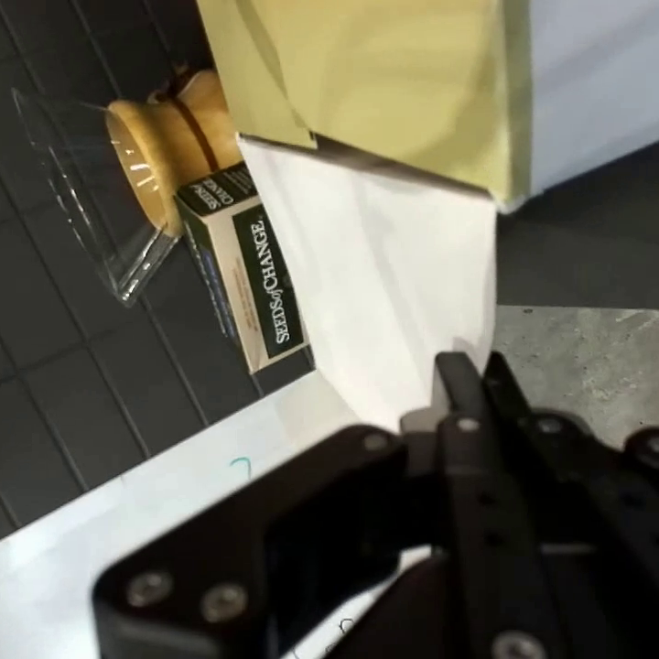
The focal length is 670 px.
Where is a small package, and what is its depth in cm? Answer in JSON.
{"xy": [225, 218], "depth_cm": 30.0}
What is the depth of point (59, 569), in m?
0.609
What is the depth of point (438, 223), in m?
0.164
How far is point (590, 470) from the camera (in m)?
0.107
